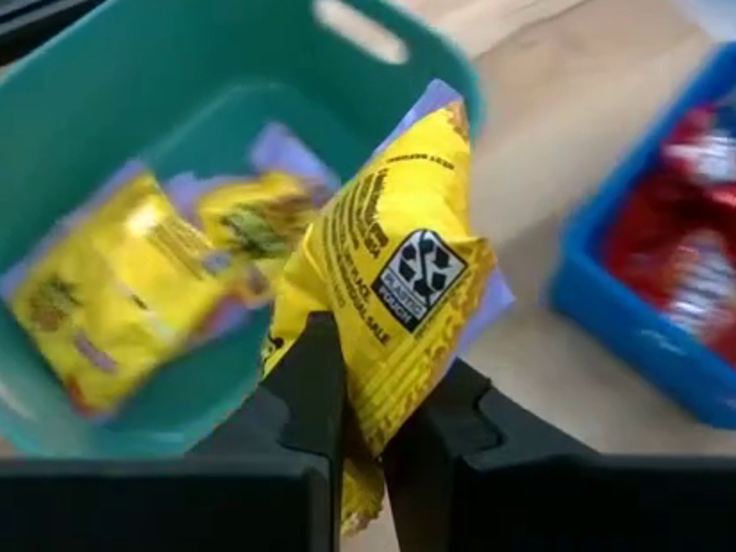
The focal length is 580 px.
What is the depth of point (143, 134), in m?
0.282
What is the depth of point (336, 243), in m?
0.089
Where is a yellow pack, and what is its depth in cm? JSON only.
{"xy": [113, 299], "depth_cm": 22.9}
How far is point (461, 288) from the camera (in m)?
0.071
